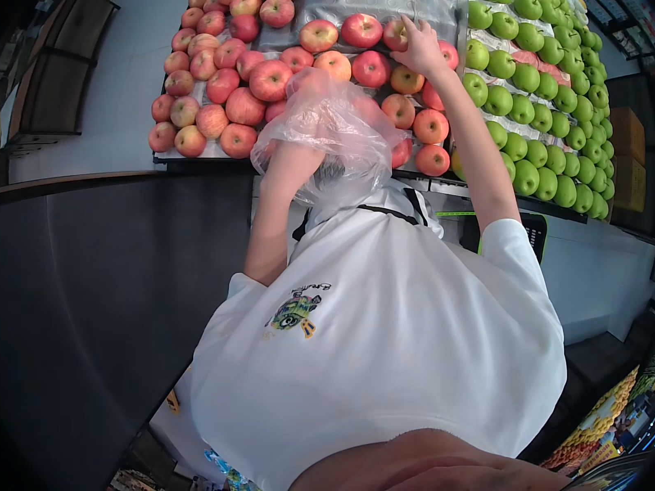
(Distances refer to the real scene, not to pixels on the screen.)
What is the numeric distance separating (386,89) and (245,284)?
1.621 feet

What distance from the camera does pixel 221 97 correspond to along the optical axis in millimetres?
452

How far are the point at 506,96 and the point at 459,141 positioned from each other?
260 mm

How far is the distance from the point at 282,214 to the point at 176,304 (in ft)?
2.230

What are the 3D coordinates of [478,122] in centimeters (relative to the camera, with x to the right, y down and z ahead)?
(23.5, -19.0, 30.7)

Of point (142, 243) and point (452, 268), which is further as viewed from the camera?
point (142, 243)

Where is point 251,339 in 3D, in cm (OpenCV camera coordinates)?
(-8.0, 9.9, 24.4)

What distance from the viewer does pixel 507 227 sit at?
281 mm

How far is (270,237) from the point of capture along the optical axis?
0.377 metres

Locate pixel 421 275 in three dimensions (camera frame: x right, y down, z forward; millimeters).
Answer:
(115, 38, 295)

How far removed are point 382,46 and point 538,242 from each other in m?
1.385

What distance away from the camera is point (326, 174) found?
1.459 feet

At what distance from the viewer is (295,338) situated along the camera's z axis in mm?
232

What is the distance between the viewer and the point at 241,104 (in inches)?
17.22

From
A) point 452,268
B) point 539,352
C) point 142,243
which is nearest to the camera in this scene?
point 539,352

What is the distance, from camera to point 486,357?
0.608ft

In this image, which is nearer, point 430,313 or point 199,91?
point 430,313

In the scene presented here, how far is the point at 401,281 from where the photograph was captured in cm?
28.9

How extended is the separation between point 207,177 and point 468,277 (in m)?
1.006

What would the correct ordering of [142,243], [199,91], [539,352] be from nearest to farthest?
1. [539,352]
2. [199,91]
3. [142,243]

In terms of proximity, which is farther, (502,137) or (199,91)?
(199,91)

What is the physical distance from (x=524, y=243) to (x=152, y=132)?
2.571ft

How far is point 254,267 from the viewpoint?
40.7 cm
